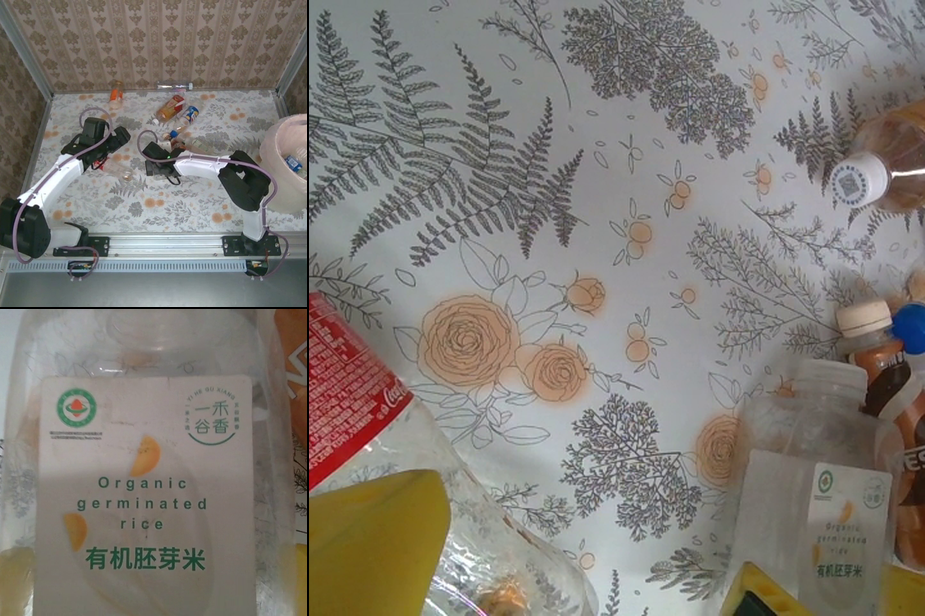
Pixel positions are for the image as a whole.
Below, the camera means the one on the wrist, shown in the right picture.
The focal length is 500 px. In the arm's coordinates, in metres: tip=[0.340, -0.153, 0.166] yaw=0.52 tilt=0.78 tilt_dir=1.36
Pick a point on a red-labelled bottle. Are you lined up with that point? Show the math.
Red-labelled bottle: at (322, 398)
Where the gripper would land if lowered straight down: (504, 418)
Gap right in the image ≈ -0.064 m
Gap up in the image ≈ 0.016 m
Image right, in the arm's axes = (cos(yaw), sin(yaw)) = (cos(0.52), sin(0.52)) = (0.868, 0.497)
Image up, in the arm's axes = (-sin(yaw), cos(yaw)) = (-0.497, 0.868)
Move = gap right × image right + gap up × image up = -0.064 × (0.868, 0.497) + 0.016 × (-0.497, 0.868) = (-0.064, -0.018) m
New position = tip + move = (0.340, -0.153) + (-0.064, -0.018) = (0.276, -0.171) m
Length of the move = √((-0.064)² + (-0.018)²) = 0.066 m
Lined up (within 0.02 m)? 0.066 ≥ 0.02, so no
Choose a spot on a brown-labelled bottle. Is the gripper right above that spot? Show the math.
Brown-labelled bottle: at (919, 475)
Where the gripper would land if lowered straight down: (504, 418)
Gap right in the image ≈ 0.219 m
Gap up in the image ≈ -0.044 m
Image right, in the arm's axes = (cos(yaw), sin(yaw)) = (cos(0.52), sin(0.52)) = (0.868, 0.497)
Image up, in the arm's axes = (-sin(yaw), cos(yaw)) = (-0.497, 0.868)
Move = gap right × image right + gap up × image up = 0.219 × (0.868, 0.497) + (-0.044) × (-0.497, 0.868) = (0.212, 0.071) m
New position = tip + move = (0.340, -0.153) + (0.212, 0.071) = (0.552, -0.082) m
Length of the move = √(0.212² + 0.071²) = 0.224 m
Lined up (within 0.02 m)? 0.224 ≥ 0.02, so no
